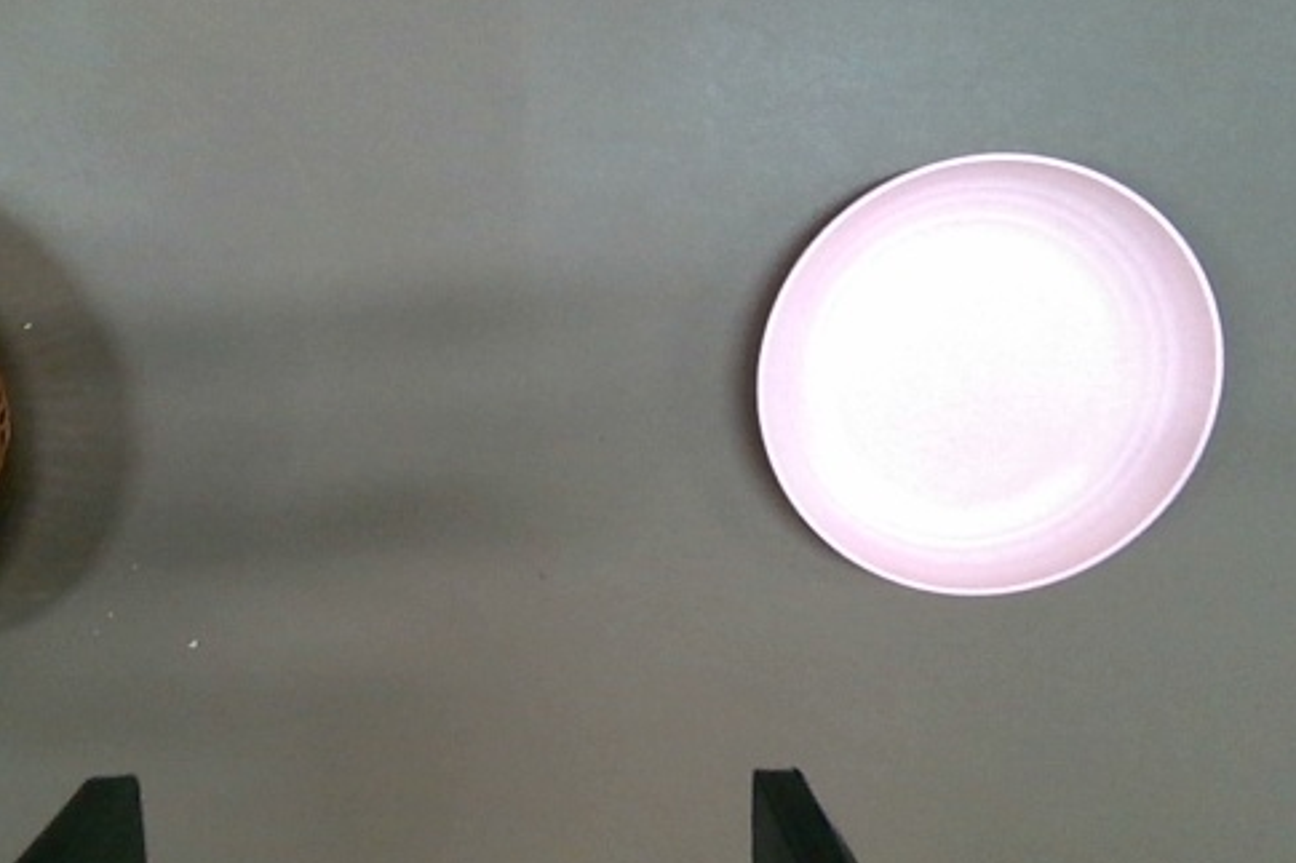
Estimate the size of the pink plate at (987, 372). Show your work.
True size ≈ 20.0 cm
Opposite edges: (757, 374), (1222, 374)
Size in the image = 1222 − 757 = 465 px
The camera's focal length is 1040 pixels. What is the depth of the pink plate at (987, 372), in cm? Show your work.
Distance from the camera = focal length × true size ÷ size in the image = 1040 × 20.0 ÷ 465 = 44.7 cm
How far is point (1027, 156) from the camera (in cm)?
43.8
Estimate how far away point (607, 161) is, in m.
0.475
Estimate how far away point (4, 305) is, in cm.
52.2
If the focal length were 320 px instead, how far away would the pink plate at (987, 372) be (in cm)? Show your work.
Distance from the camera = focal length × true size ÷ size in the image = 320 × 20.0 ÷ 465 = 13.8 cm
